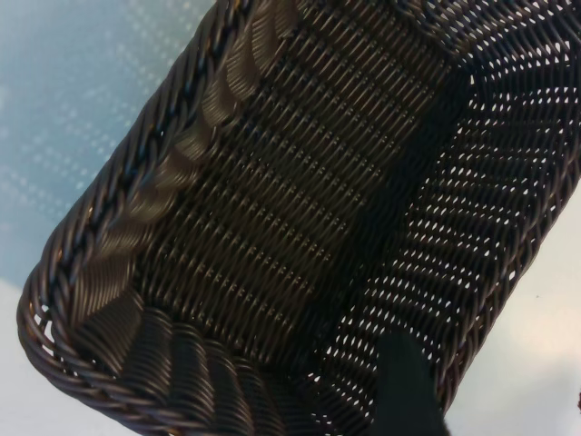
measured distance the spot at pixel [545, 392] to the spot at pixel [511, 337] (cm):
7.8
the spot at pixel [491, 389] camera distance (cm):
42.2
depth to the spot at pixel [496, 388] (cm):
42.4
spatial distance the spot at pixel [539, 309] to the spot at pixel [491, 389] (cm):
8.3
